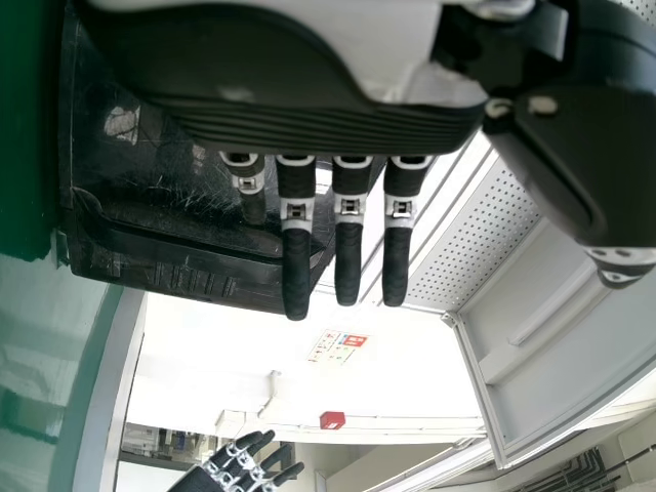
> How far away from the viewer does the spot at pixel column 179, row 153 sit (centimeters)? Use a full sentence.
Measured from the camera, the spot at pixel column 179, row 153 is 25.7 cm away.
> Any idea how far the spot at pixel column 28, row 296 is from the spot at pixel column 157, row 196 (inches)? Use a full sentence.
The vector from the spot at pixel column 28, row 296 to the spot at pixel column 157, row 196 has a length of 5.8 in.
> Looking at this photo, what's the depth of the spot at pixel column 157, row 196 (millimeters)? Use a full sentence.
The estimated depth of the spot at pixel column 157, row 196 from the camera is 277 mm.
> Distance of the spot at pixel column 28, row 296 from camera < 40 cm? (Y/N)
Y
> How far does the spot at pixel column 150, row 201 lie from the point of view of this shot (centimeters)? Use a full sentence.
The distance between the lens and the spot at pixel column 150, row 201 is 27.9 cm.
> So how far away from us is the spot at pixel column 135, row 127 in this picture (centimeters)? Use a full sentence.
Along the camera's viewing axis, the spot at pixel column 135, row 127 is 23.9 cm out.
